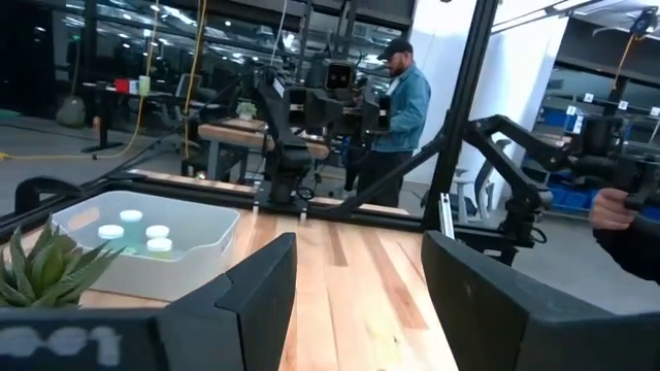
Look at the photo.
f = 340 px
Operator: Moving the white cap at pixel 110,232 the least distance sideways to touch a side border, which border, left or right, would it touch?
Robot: Left.
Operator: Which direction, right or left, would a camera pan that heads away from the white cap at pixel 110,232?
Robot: Right.
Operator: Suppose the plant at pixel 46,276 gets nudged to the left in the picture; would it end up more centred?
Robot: No.
